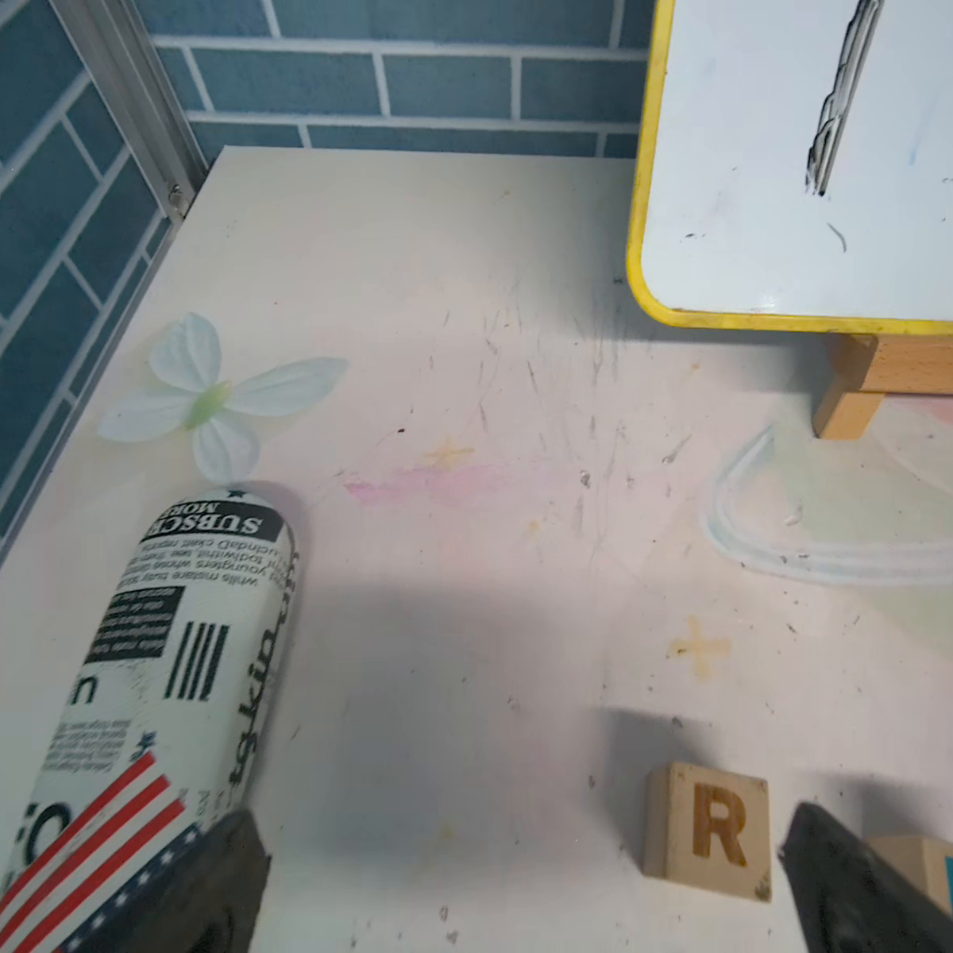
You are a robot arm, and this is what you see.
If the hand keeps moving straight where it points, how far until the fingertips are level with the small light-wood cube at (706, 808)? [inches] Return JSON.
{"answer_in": 1.5}
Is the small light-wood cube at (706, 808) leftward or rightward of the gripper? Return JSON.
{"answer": "right"}
